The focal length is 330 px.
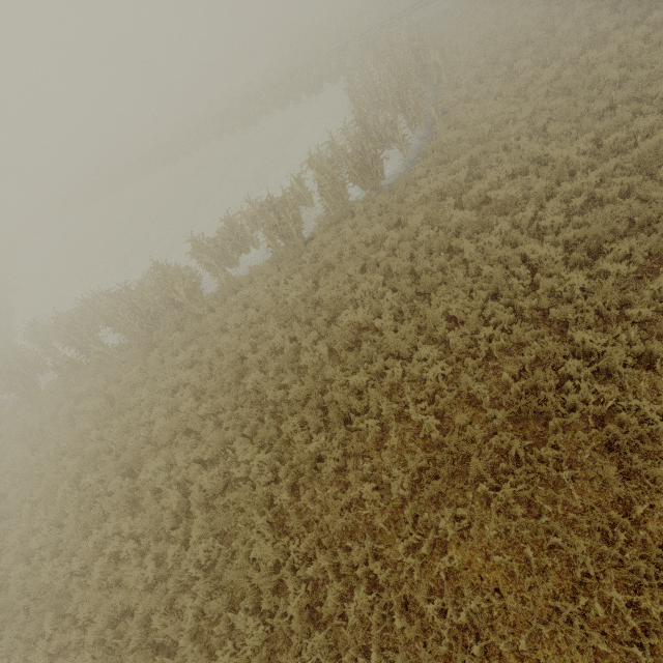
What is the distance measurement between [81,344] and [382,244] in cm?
1441

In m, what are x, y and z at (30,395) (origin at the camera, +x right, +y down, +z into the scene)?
(-14.34, 3.04, 15.80)

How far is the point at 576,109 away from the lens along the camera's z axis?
10.5 m

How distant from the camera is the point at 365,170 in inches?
525

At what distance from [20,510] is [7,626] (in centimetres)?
434

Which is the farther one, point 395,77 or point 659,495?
point 395,77

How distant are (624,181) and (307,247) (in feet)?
31.4

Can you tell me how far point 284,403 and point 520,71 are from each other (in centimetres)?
1618

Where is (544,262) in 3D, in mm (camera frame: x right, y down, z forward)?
(5095, -1649, 7934)

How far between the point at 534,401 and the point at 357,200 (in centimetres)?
1008

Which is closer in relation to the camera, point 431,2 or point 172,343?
point 172,343

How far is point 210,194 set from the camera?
25.2 meters

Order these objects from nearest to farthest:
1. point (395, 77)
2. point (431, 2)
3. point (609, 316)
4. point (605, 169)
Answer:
point (609, 316) < point (605, 169) < point (395, 77) < point (431, 2)

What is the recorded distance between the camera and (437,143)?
13.5 m

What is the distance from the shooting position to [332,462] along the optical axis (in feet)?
22.7

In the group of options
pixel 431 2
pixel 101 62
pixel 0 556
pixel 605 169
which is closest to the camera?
pixel 605 169

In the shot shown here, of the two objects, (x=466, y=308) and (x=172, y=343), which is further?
(x=172, y=343)

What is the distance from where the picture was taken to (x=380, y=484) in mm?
6875

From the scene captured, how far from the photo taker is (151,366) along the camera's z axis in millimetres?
12516

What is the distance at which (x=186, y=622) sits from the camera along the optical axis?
666 cm

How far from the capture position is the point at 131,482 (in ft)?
32.2

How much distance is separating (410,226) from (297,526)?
910 cm
